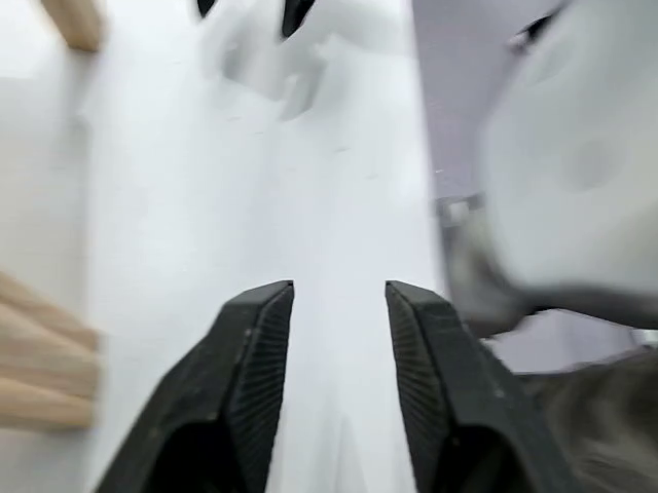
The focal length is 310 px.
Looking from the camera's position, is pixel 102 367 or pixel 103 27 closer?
pixel 102 367

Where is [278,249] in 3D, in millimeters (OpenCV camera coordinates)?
(-31, -11, 169)

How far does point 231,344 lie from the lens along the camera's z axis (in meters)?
0.062

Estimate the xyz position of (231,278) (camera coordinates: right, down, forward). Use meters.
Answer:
(-0.051, 0.005, 0.153)

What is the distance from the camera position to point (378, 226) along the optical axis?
200 millimetres

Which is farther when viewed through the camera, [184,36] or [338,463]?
[184,36]

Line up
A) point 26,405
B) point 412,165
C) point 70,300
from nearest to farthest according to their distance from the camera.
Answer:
point 26,405
point 70,300
point 412,165

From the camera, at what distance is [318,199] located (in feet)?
0.629

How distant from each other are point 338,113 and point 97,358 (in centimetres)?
20.8

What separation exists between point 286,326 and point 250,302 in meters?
0.020

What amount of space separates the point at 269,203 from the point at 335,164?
58 millimetres

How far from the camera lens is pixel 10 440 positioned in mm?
104

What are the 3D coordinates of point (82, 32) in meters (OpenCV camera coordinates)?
(-0.137, -0.128, 0.166)

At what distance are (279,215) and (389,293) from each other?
0.106m

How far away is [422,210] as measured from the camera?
0.726ft

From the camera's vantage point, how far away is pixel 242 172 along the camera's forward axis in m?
0.180

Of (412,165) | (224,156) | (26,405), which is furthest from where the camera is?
(412,165)

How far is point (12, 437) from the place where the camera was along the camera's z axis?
0.105 meters

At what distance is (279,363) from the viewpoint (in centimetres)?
8.0

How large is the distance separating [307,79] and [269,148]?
0.079 meters

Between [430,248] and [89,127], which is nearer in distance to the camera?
[89,127]

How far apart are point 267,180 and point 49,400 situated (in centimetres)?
13.8

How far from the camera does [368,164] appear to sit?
220mm
